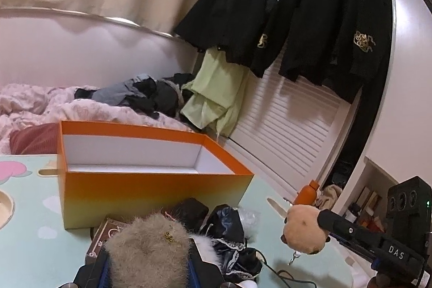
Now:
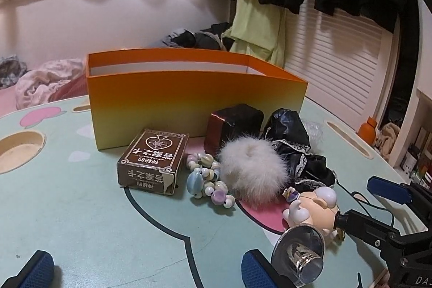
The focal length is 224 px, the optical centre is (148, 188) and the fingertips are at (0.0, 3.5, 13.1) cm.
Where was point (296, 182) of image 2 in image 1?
[227, 273]
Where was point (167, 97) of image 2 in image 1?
[130, 194]
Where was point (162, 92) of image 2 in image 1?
[127, 190]
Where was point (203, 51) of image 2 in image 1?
[165, 127]
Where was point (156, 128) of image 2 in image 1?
[117, 217]
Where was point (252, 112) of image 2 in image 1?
[199, 209]
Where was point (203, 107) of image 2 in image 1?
[159, 200]
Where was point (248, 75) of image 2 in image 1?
[200, 174]
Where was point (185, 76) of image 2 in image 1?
[149, 178]
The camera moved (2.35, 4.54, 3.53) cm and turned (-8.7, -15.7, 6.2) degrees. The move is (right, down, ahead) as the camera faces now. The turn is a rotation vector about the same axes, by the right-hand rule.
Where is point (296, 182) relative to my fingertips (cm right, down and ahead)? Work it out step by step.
Same point in image 1: (227, 273)
Lens distortion: too large to triangulate
Depth by eye ≈ 13.6 cm
Right of the camera ≈ 10.7 cm
Down from the camera ≈ -0.5 cm
Offset = (right, down, depth) - fingertips = (10.7, -0.5, 13.6) - (0.0, 3.5, 13.1) = (10.7, -4.0, 0.5) cm
If I closed now, would that point be between the fingertips? no
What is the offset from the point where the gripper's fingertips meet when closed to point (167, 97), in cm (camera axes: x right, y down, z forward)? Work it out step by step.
Same point in image 1: (130, 194)
Lens distortion: too large to triangulate
Depth by eye ≈ 17.0 cm
Right of the camera ≈ 1.6 cm
Down from the camera ≈ -7.3 cm
Offset = (right, down, depth) - fingertips = (1.6, -7.3, 17.0) - (0.0, 3.5, 13.1) = (1.6, -10.8, 3.9) cm
If I closed now, would that point be between the fingertips? no
